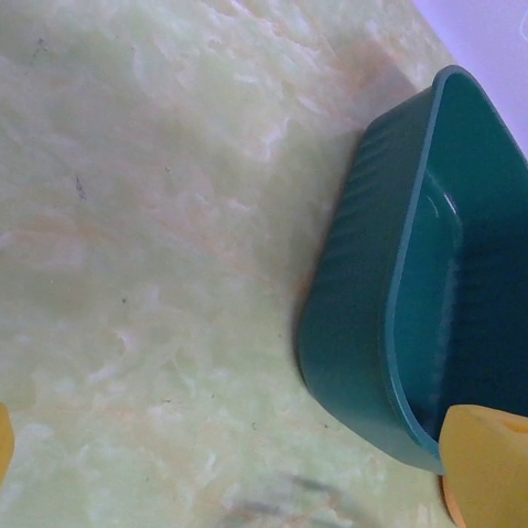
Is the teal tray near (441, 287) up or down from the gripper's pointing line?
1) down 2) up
1
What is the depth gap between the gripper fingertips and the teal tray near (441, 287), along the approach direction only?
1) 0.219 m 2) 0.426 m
1
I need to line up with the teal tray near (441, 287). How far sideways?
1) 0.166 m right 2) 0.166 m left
1
